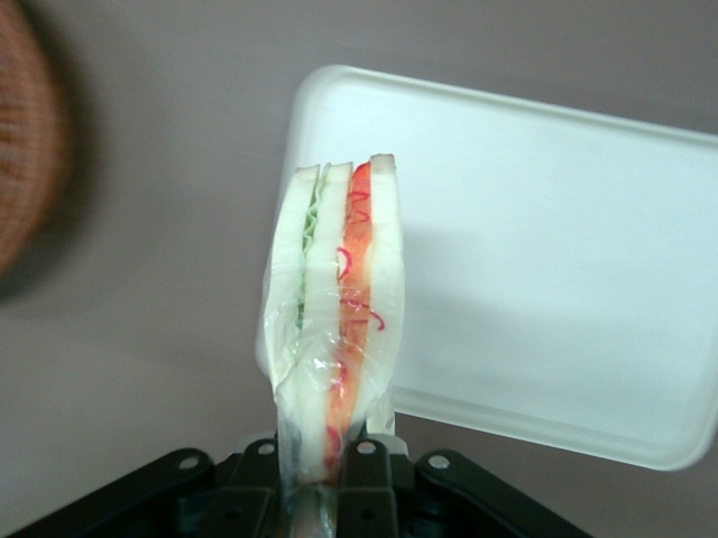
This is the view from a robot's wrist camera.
am i right that the spot at pixel [112, 465] is further from camera than the spot at pixel [116, 101]
Write 1 for yes and 0 for no. Answer: 1
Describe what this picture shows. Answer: A black gripper holds a plastic-wrapped sandwich over a grey surface, with an empty white tray beside it and part of a brown woven object at the left edge.
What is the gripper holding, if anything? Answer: A wrapped sandwich
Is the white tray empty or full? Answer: Empty
Does the spot at pixel [26, 337] fall at a range of less than 720 millimeters from the camera? Write 1 for yes and 0 for no. Answer: 1
Tell me the distance from the viewpoint to the spot at pixel [306, 192]. Roughly is fine. Use a full sentence. Answer: The spot at pixel [306, 192] appears at a camera distance of 162 millimeters.
